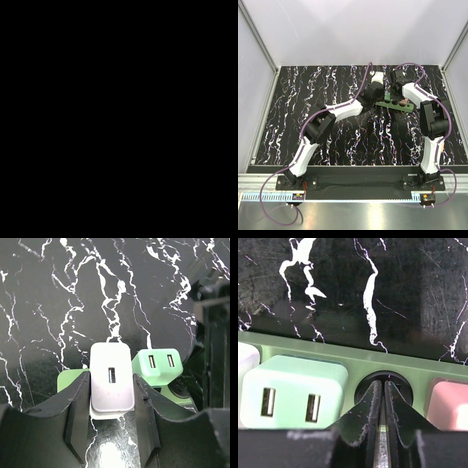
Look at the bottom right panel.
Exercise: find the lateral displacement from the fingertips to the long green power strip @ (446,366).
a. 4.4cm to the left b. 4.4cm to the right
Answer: b
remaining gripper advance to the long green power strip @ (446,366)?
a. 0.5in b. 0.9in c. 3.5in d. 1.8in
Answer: b
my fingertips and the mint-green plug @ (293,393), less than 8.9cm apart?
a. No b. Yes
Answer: b
